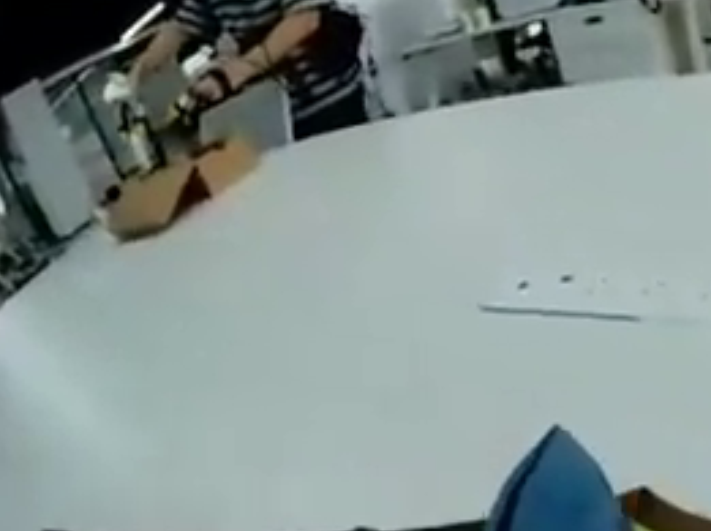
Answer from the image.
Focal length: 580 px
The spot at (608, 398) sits 30.6 centimeters from the camera.
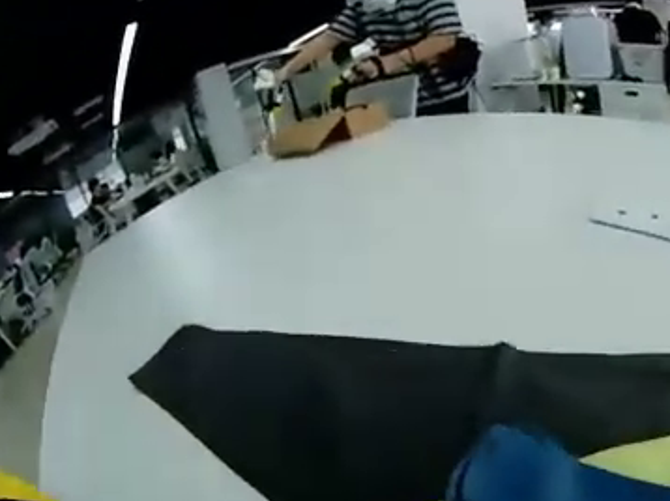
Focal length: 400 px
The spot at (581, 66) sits 183.6 centimeters from the camera.
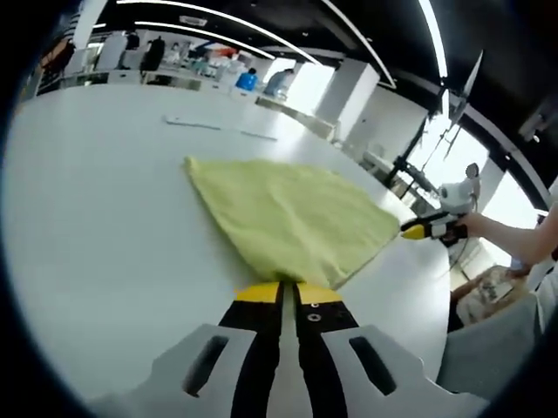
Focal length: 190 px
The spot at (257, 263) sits 13.5 centimeters from the camera.
